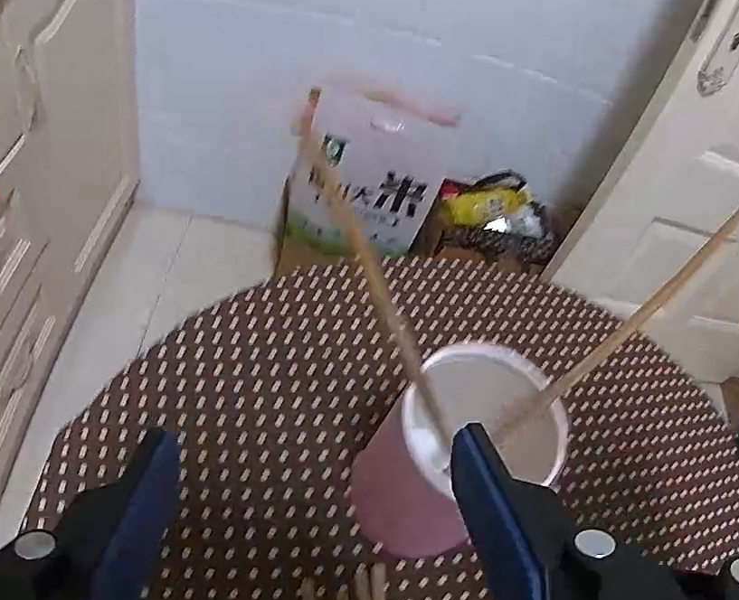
1. how far away is pixel <691, 355> from the camera in this shot
51.4 inches
2. how far away is pixel <734, 510> from the camera in this shot
14.1 inches
3. how far away is pixel <185, 61> from the camera in this shot
38.7 inches
4. how far away is pixel <209, 389> from the camera in this shot
12.9 inches
5. how far away is pixel <530, 6> from the camera in this shot
33.4 inches
6. how far away is pixel <260, 235> from the camera in this shot
52.6 inches
7. Tell me the distance from the camera to pixel <354, 136>.
36.3 inches
8. How far is pixel <691, 355> located from pixel <185, 61>?
55.2 inches
